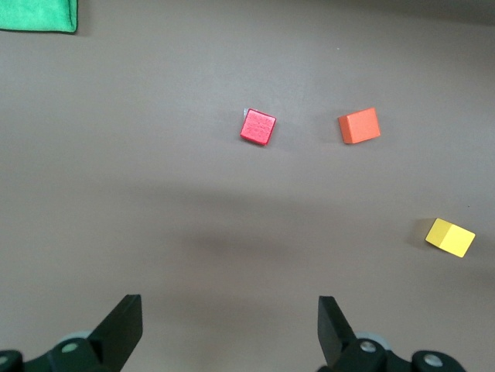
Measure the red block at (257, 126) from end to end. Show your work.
Actual span ≈ 4.9 cm
Opposite edges: (252, 141), (262, 113)
Apparent span = √((262 - 252)² + (141 - 113)²) = 30 px
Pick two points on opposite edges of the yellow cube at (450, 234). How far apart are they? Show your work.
Actual span ≈ 4.9 cm
Opposite edges: (443, 250), (455, 225)
Apparent span = √((455 - 443)² + (250 - 225)²) = 28 px
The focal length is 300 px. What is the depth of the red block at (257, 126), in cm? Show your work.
Depth = focal length × actual span / apparent span = 300 × 4.9 / 30 = 49.0 cm
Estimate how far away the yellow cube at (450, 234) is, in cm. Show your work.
Depth = focal length × actual span / apparent span = 300 × 4.9 / 28 = 52.5 cm
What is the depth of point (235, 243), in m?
0.589
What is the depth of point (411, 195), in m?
0.576
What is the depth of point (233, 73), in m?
0.535
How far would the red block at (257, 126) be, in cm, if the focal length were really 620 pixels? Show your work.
Depth = focal length × actual span / apparent span = 620 × 4.9 / 30 = 101.3 cm
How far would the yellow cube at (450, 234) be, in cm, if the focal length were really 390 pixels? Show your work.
Depth = focal length × actual span / apparent span = 390 × 4.9 / 28 = 68.3 cm
